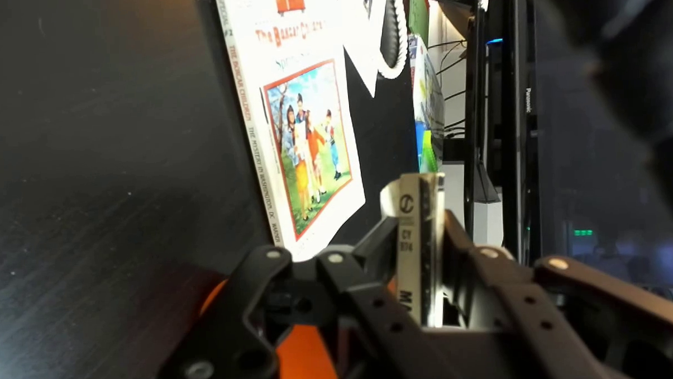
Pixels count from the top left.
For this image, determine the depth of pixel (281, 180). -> I'd estimate 26.6 centimeters.
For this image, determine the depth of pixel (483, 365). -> I'd estimate 8.5 centimeters.
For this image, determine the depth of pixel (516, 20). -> I'd estimate 114.8 centimeters.
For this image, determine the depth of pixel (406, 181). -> I'd estimate 14.5 centimeters.
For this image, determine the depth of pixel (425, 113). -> I'd estimate 107.7 centimeters.
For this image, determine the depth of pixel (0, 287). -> I'd estimate 12.9 centimeters.
